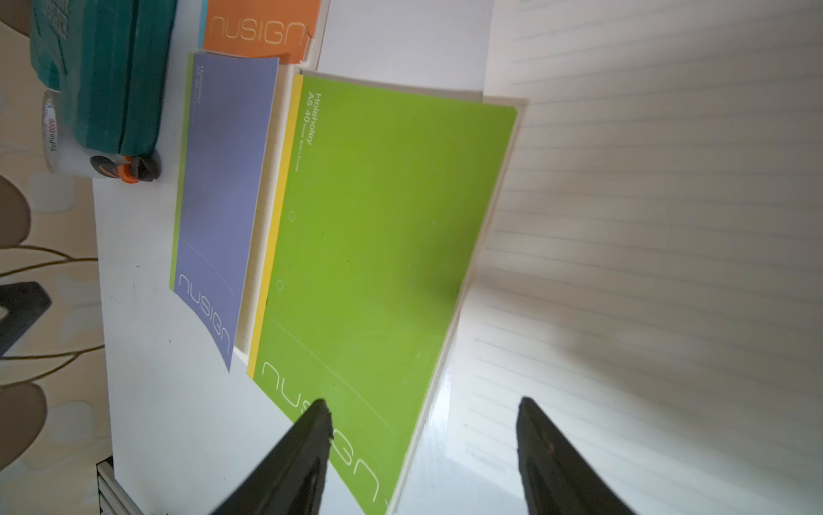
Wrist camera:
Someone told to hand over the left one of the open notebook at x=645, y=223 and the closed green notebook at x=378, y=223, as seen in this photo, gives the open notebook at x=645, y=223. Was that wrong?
yes
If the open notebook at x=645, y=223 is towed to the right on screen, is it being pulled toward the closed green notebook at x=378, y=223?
no
